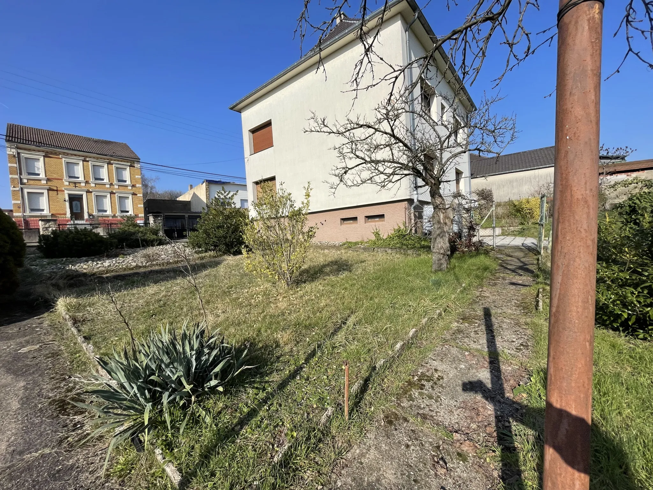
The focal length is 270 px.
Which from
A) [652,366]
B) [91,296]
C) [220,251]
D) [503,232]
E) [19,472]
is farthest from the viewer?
[503,232]

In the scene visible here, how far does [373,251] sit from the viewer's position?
32.9ft

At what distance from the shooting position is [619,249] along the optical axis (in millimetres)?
3094

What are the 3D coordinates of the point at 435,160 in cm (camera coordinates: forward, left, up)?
(657, -263, 204)

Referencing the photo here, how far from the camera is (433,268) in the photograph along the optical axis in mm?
6449

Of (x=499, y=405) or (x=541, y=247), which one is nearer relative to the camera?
(x=499, y=405)

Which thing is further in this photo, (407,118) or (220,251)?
(220,251)

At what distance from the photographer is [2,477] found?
5.91 feet

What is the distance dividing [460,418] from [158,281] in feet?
25.3

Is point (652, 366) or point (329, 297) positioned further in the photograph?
point (329, 297)

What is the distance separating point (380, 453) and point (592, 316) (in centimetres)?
158

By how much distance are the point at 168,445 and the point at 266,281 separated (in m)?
4.39

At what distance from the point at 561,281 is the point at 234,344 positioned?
273cm

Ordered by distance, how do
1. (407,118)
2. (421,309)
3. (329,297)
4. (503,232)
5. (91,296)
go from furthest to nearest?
(503,232), (407,118), (91,296), (329,297), (421,309)

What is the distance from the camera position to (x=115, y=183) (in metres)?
28.0

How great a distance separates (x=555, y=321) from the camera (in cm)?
100

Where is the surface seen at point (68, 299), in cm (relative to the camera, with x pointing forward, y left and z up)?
(550, 521, -110)

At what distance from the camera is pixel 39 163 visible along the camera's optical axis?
24484 mm

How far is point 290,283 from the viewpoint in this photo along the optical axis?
18.9 feet

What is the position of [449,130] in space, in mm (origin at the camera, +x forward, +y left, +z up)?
(6109, -2759, 2566)

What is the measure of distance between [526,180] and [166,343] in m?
30.1

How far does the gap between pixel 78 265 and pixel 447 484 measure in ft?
42.2

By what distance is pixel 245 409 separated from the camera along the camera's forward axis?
2221mm
